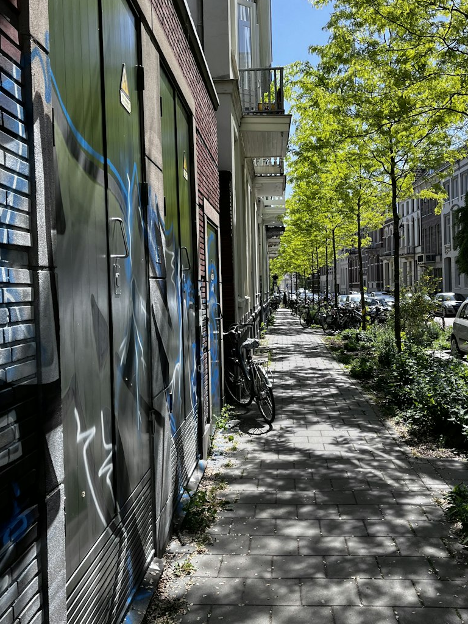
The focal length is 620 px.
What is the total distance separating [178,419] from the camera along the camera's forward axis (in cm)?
532

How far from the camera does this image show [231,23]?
10.7 m

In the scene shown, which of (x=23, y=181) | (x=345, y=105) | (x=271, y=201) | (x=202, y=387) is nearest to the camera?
(x=23, y=181)

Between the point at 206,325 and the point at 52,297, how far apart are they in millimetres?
5326

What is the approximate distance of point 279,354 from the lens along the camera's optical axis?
17.3m

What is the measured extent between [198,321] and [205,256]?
3.52 ft

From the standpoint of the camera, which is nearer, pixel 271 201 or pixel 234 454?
pixel 234 454

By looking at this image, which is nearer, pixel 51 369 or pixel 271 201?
pixel 51 369

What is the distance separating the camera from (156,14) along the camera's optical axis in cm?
463

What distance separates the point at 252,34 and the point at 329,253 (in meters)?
23.9

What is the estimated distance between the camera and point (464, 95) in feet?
29.4

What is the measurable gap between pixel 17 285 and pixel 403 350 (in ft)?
33.2

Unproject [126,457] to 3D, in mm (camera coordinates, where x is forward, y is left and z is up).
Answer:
(3460, 593, -805)

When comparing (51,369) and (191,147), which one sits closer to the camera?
(51,369)

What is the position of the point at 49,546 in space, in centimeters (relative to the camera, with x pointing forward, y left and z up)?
(217, 64, -81)

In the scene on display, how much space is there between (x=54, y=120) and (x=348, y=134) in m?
10.5

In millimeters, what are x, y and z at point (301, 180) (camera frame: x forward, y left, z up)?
(22746, -2479, 4832)

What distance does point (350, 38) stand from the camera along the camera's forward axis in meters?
11.0

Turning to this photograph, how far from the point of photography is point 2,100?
6.28 ft

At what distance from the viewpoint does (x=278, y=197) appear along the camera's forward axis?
30.8 meters

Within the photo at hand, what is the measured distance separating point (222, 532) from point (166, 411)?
41.4 inches

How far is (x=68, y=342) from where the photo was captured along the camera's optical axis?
2.55 m

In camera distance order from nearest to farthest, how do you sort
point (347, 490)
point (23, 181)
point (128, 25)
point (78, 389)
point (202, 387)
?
point (23, 181)
point (78, 389)
point (128, 25)
point (347, 490)
point (202, 387)
